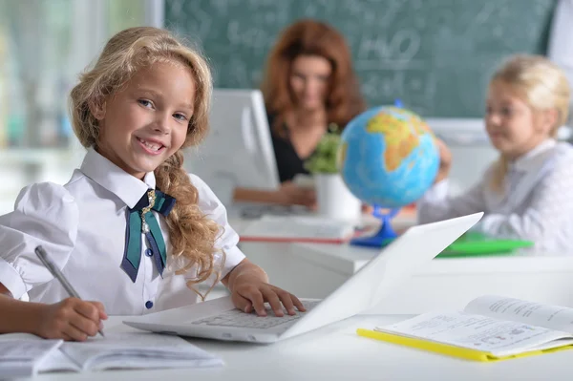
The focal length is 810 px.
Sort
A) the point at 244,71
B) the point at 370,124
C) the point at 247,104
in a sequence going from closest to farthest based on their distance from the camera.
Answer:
1. the point at 370,124
2. the point at 247,104
3. the point at 244,71

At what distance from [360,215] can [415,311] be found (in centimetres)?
112

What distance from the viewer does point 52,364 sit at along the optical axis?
910mm

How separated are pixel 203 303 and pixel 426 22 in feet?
13.0

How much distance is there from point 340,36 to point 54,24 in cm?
277

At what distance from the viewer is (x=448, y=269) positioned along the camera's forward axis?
204 centimetres

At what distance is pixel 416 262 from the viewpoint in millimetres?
1192

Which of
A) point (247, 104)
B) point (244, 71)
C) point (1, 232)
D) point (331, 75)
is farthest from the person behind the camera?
point (244, 71)

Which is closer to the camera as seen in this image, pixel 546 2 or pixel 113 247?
pixel 113 247

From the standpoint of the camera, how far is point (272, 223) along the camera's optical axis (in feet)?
8.84

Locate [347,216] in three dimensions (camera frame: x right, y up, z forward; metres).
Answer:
(0.23, -0.10, 3.04)

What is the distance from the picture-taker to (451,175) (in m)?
4.83

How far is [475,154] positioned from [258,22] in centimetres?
150

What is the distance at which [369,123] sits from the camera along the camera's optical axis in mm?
2271

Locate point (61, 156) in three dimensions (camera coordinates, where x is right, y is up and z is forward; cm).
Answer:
(-168, 26, 607)

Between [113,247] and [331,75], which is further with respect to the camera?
[331,75]

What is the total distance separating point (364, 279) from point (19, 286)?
49 cm

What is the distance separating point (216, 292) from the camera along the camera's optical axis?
2.54 m

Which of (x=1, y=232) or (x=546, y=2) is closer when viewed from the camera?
(x=1, y=232)

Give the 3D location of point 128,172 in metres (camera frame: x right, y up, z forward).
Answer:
(-0.27, 0.03, 1.40)

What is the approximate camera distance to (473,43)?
4969 millimetres

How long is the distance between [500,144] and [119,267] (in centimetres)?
179

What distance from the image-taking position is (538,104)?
2801 mm
